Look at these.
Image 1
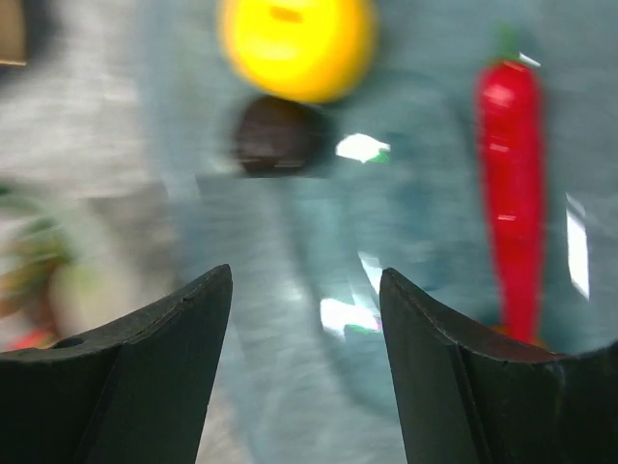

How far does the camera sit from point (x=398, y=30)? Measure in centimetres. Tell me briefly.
Roughly 23.8 centimeters from the viewpoint.
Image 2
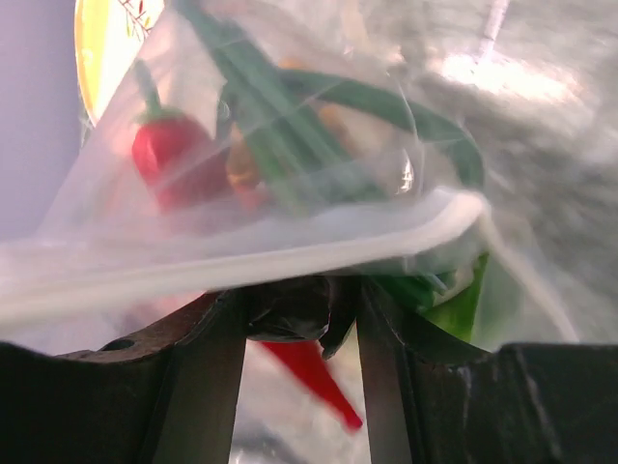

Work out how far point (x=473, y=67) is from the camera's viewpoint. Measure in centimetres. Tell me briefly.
19.4 centimeters, roughly.
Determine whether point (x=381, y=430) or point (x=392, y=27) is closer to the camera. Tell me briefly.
Point (x=381, y=430), by the look of it.
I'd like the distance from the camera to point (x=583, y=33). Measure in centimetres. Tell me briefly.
About 16.4 centimeters.
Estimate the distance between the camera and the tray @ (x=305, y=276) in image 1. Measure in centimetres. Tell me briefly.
Somewhere near 28.9 centimeters.
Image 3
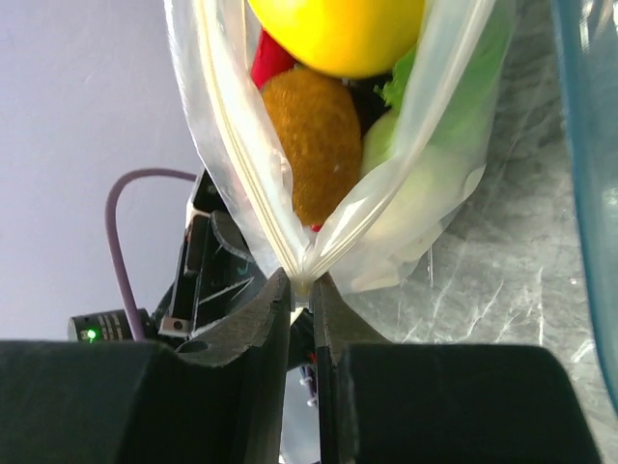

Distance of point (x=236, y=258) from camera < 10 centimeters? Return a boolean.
False
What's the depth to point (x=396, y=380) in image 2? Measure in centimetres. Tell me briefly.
About 7.2 centimeters from the camera.
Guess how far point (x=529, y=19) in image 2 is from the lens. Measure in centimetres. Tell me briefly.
17.5 centimeters, roughly.
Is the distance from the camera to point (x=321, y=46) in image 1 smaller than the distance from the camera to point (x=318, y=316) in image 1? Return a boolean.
True
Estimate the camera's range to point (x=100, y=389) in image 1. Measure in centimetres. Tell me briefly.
6.2 centimeters, roughly.
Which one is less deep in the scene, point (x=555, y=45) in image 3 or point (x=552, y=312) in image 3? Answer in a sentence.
The closer one is point (x=555, y=45) in image 3.
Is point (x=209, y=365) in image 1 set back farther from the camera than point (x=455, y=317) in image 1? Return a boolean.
True
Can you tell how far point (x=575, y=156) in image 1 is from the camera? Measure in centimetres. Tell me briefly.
Approximately 21.4 centimeters.
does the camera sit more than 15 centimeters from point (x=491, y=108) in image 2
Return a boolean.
True
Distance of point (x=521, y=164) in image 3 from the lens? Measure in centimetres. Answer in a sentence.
It's about 18.4 centimeters away.
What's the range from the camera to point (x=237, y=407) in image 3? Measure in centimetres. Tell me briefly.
5.3 centimeters or so.
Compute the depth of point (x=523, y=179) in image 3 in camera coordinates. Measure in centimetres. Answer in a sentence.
The depth is 18.6 centimeters.
